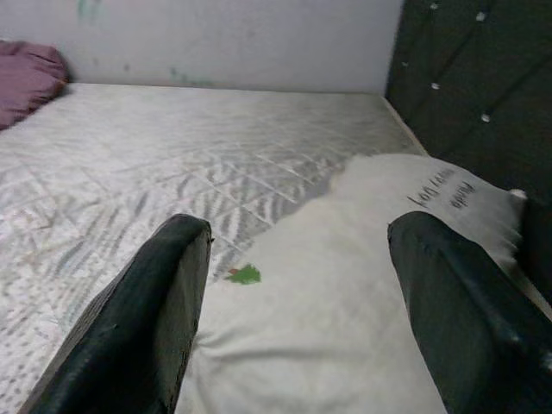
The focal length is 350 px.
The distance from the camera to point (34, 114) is 109.0 cm.
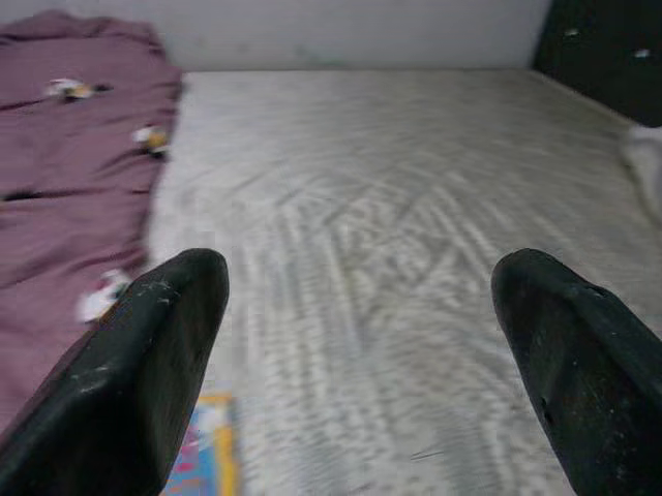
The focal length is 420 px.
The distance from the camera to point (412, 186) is 79.5 cm.
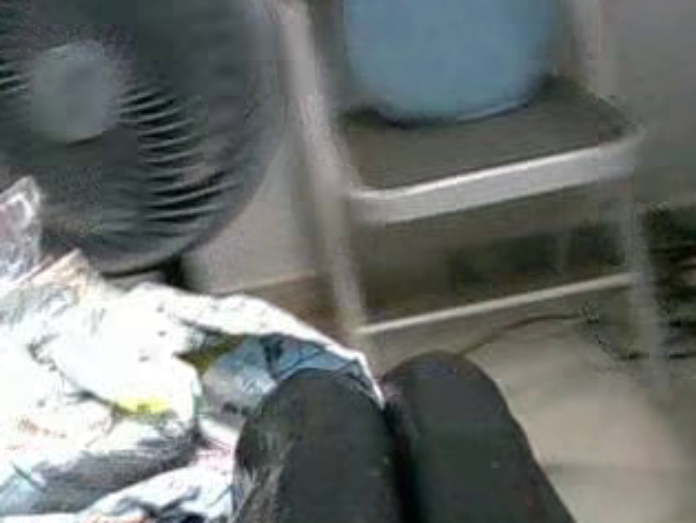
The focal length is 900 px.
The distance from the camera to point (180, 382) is 11.5 cm.
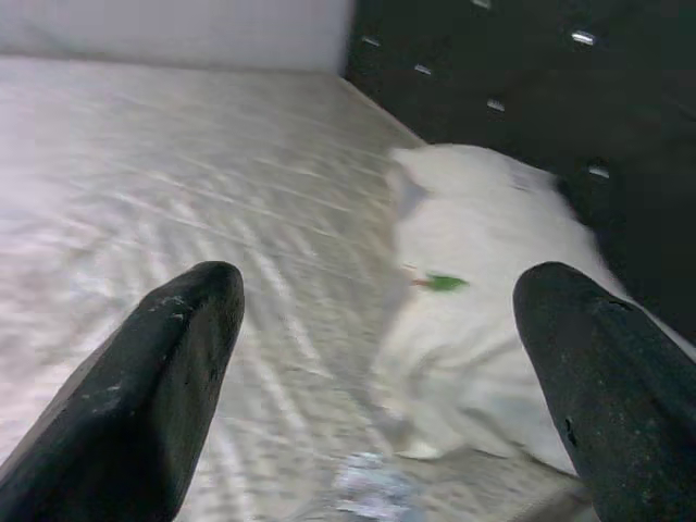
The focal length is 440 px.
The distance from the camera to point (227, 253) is 65.8 cm.
